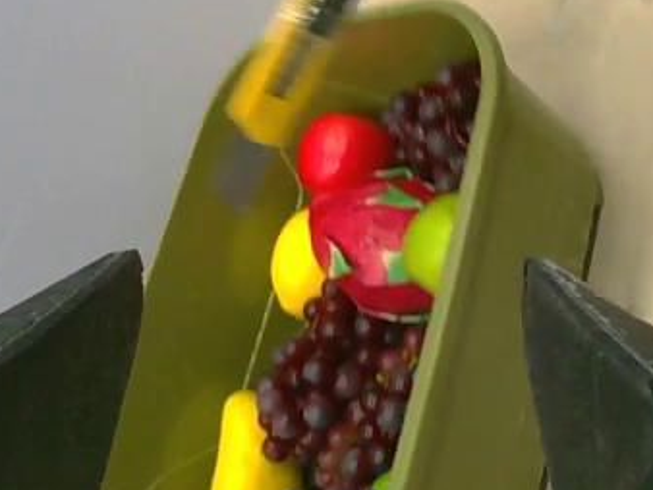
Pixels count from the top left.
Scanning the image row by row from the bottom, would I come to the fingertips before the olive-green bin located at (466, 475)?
Nope.

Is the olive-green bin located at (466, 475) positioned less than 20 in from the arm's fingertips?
yep

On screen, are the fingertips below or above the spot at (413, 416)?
The fingertips appear above the spot at (413, 416) in the shot.

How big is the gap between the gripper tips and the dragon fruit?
It measures 13.6 in.

